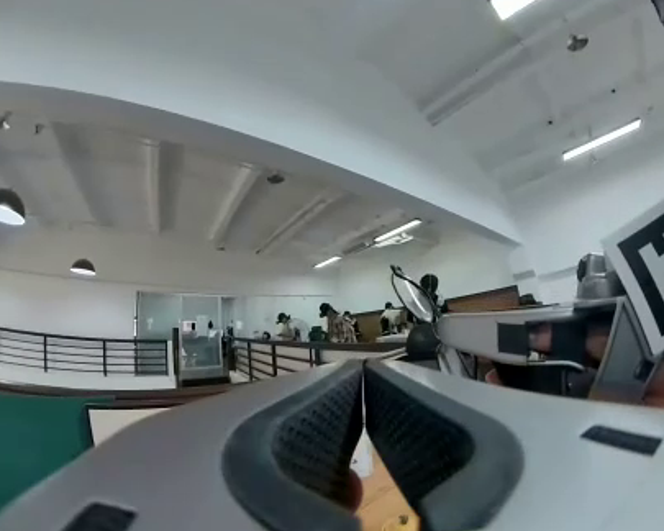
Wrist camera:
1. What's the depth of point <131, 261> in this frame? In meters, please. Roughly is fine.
4.80 meters.
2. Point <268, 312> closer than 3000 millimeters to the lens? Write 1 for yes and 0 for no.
0
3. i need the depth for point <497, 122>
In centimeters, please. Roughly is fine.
251 centimeters.
